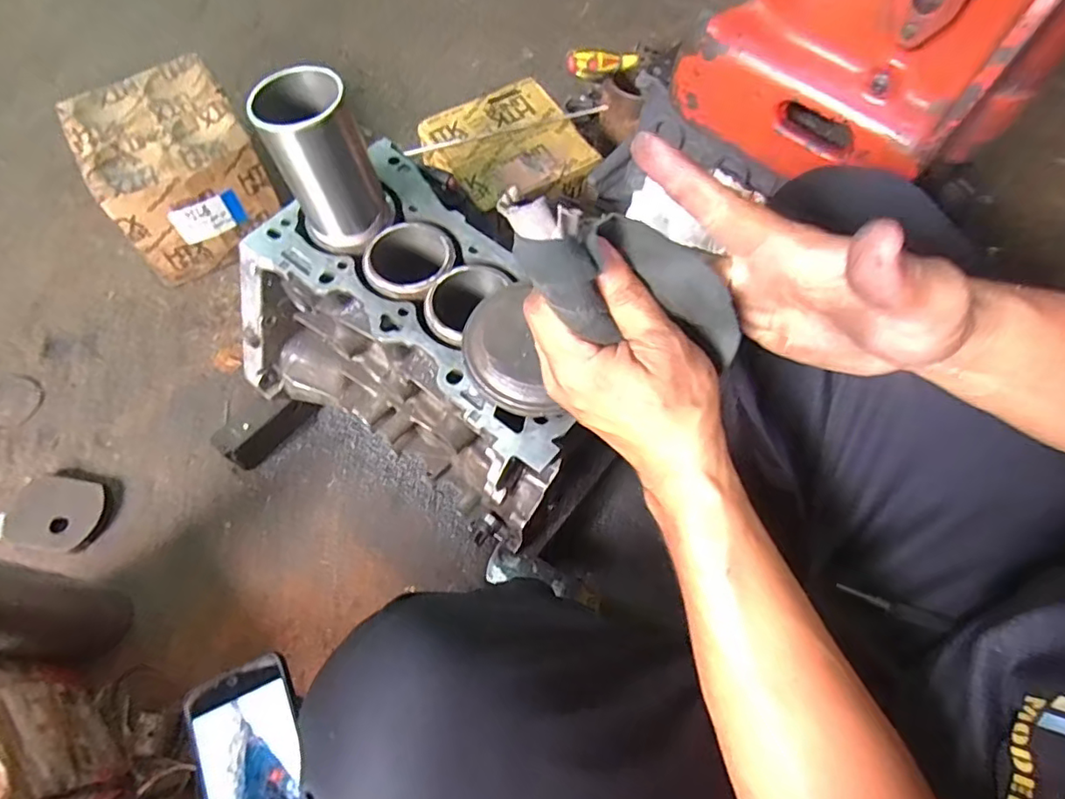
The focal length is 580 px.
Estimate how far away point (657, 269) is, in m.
0.26
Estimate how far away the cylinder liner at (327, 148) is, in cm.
51.7
